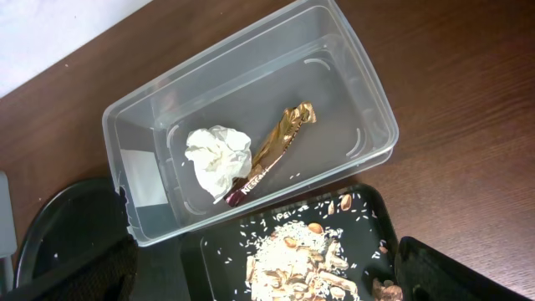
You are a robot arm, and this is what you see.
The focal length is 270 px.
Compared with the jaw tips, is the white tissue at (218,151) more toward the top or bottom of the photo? top
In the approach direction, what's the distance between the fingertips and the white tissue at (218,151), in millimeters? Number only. 249
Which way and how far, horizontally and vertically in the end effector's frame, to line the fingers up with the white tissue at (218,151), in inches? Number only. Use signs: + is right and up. [-2.5, -3.1]
